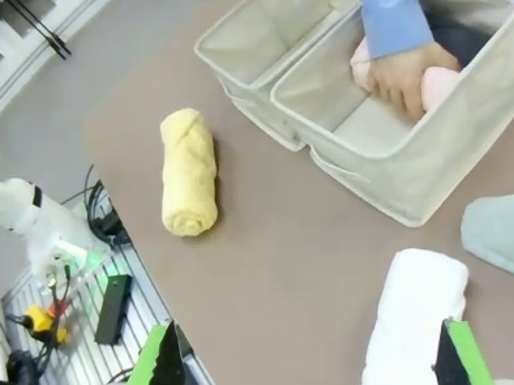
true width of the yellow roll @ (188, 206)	3.2in
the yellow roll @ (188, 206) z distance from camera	26.1in
